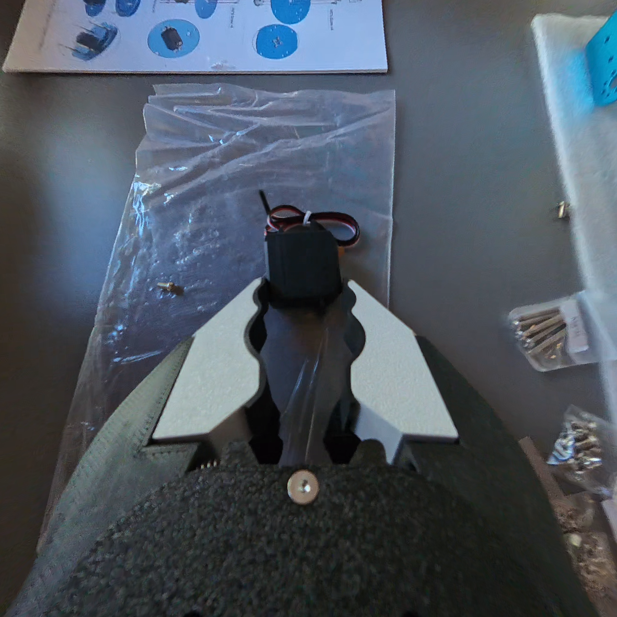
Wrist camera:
estimated depth of the point at x=532, y=278 (inches) ... 6.4
less depth (the point at x=613, y=308 vs the point at x=451, y=412) ... point at x=451, y=412
range to the point at x=275, y=182 (inches) ... 6.9
distance from camera to the point at x=457, y=134 (inches) ... 7.3
